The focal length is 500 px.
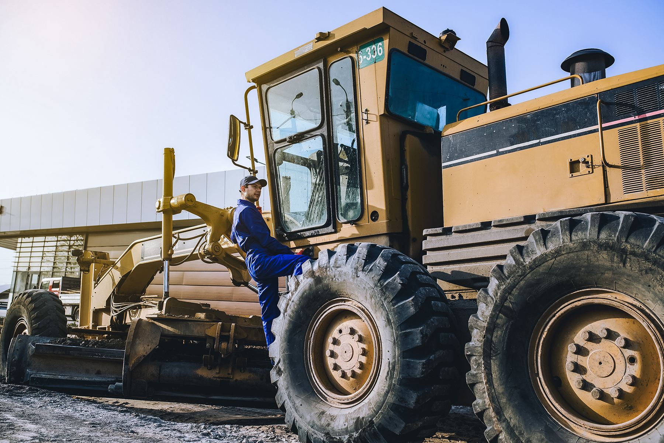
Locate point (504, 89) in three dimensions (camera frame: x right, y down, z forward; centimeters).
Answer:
(156, -119, 457)

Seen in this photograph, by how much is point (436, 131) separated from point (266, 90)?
5.98ft

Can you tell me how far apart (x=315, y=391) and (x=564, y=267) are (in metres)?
1.83

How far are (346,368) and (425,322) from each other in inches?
27.1

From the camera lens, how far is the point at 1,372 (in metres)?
6.81

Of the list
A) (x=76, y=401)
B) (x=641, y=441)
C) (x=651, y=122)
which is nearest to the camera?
(x=641, y=441)

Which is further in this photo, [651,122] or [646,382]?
[651,122]

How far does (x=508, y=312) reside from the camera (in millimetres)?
2805

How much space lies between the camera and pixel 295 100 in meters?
4.98

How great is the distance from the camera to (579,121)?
3.33m

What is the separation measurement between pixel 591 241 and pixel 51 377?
5567mm

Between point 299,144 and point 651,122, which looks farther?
point 299,144

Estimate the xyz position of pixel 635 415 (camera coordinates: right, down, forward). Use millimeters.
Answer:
(1433, 915, 2385)

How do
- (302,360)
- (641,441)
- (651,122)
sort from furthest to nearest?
(302,360), (651,122), (641,441)

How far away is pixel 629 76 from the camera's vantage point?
3150 mm

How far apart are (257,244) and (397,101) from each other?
176 centimetres

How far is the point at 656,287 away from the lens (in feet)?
7.60

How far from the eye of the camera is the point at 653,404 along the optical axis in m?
2.30

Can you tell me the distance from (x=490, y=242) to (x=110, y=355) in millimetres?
4185

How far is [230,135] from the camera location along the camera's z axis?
16.8 feet

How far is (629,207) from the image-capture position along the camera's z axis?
305 centimetres

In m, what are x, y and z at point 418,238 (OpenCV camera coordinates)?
(0.74, 0.15, 4.28)

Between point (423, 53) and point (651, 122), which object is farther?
point (423, 53)
